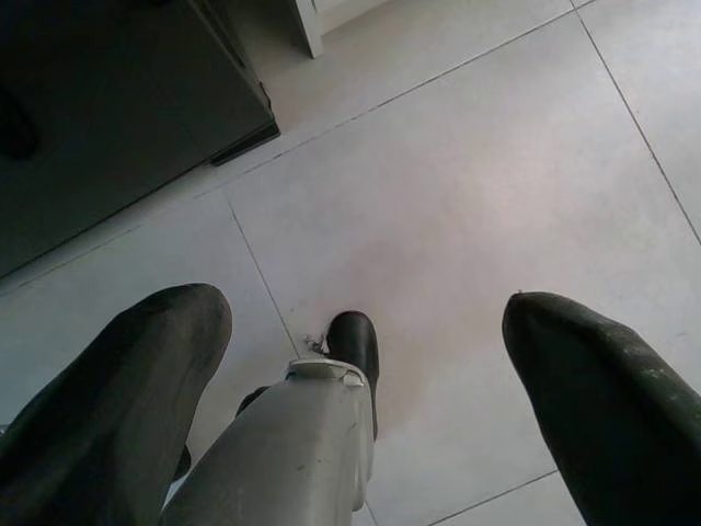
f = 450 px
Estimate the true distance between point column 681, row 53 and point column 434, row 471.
Approx. 67.4 centimetres.
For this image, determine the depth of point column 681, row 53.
Approx. 61.1 centimetres.
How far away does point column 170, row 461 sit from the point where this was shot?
Approx. 7.7 centimetres.
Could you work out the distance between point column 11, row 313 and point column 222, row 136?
Approx. 45.2 centimetres.
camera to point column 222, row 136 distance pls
Approx. 56.5 centimetres.
